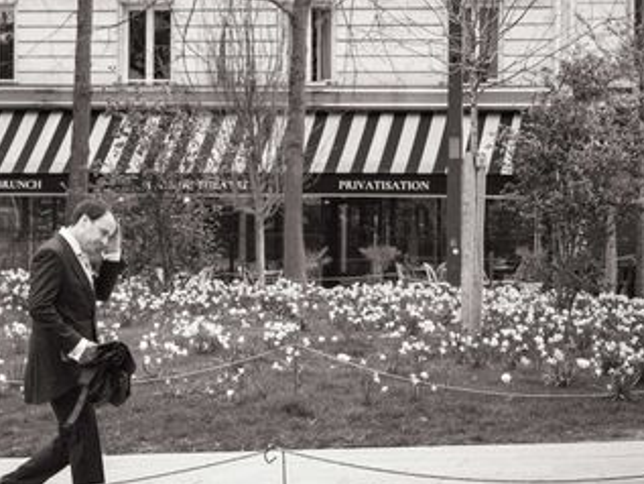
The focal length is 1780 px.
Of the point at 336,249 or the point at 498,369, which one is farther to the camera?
the point at 336,249

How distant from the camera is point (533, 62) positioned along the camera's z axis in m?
39.5

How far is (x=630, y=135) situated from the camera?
91.2 feet

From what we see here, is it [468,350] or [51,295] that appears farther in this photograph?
[468,350]

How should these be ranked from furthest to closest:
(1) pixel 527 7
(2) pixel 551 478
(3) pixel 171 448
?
(1) pixel 527 7 > (3) pixel 171 448 > (2) pixel 551 478

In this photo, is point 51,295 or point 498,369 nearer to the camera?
point 51,295

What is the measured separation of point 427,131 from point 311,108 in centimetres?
273

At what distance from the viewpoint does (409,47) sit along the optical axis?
132 ft

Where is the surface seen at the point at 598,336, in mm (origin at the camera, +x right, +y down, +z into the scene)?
(2662, 909, 17497)

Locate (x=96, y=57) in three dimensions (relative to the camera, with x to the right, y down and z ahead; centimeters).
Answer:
(-528, -431, 4151)

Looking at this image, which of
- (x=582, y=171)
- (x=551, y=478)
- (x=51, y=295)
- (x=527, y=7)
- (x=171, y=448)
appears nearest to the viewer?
(x=51, y=295)

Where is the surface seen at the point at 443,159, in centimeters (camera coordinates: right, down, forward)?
(258, -175, 3806)

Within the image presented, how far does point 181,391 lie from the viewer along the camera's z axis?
15.4 metres

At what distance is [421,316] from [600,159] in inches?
193

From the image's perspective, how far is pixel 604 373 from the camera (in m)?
15.9

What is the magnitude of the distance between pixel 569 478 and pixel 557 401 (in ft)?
11.8

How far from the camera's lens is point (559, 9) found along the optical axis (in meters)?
39.8

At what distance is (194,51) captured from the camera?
131 feet

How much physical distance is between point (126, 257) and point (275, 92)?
1124cm

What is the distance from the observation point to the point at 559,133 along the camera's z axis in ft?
76.6

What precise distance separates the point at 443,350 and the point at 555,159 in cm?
684

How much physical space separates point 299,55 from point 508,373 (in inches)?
400

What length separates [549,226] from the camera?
934 inches
